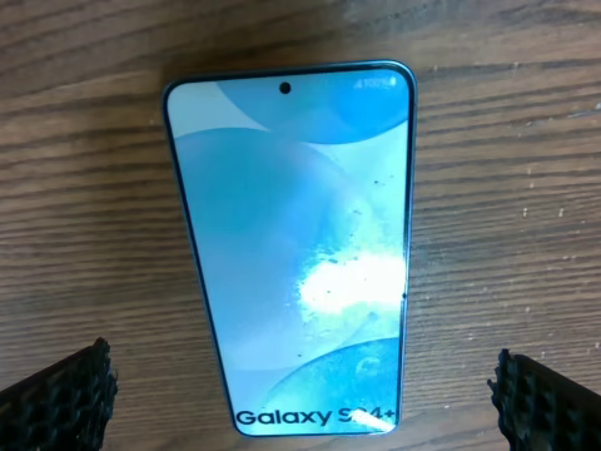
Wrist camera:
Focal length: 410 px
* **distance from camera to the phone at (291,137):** 4.7 in
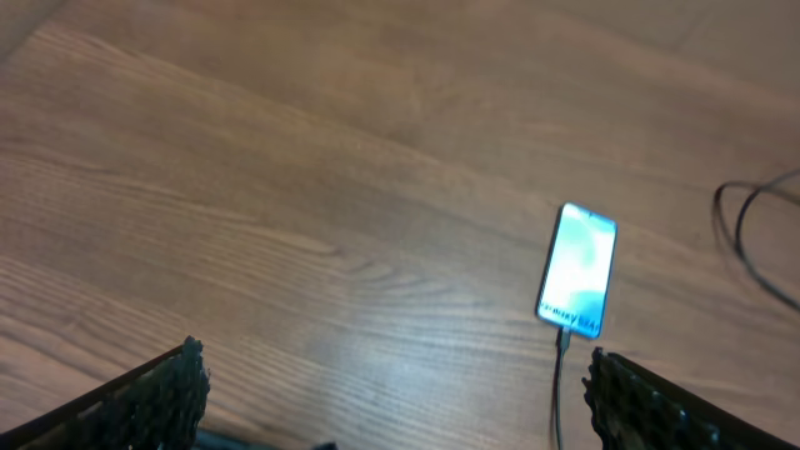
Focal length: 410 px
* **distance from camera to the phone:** 18.7 in
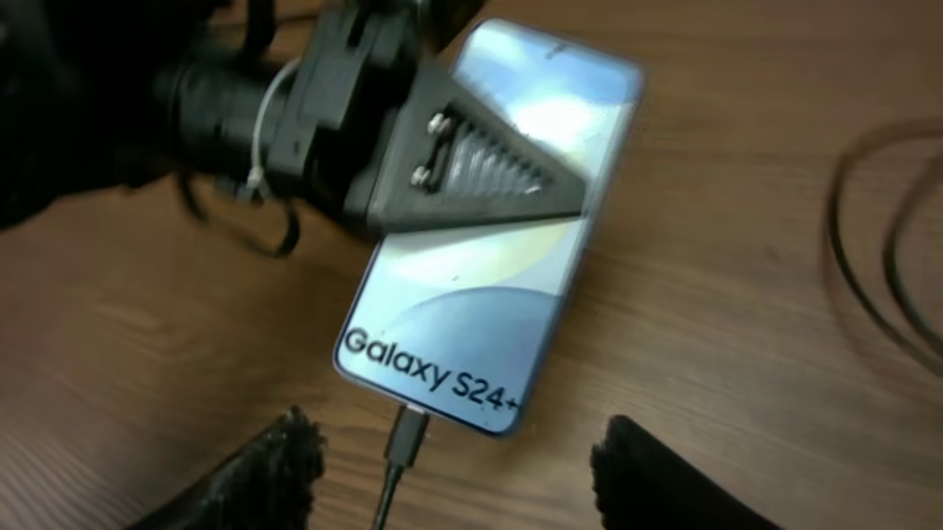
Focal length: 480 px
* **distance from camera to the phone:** 7.2 in
